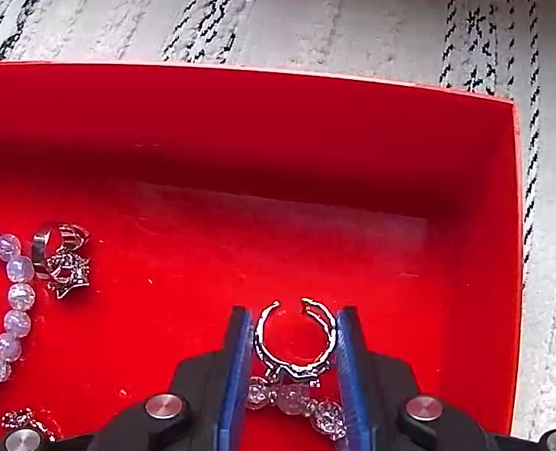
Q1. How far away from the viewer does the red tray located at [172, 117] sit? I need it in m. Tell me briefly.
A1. 0.127 m, roughly.

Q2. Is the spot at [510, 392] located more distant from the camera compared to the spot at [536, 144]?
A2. Nope.

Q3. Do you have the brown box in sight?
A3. Nope.

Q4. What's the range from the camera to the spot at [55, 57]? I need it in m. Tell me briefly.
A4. Roughly 0.176 m from the viewpoint.

